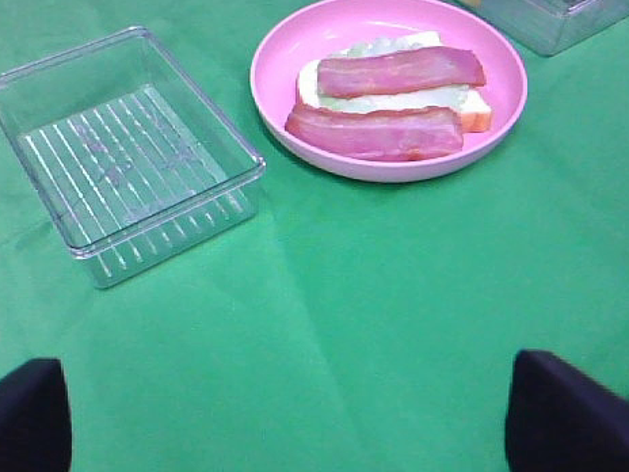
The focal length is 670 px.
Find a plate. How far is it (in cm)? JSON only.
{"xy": [330, 25], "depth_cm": 57.7}
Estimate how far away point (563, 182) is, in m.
0.48
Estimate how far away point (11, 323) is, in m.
0.41
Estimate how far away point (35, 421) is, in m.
0.10
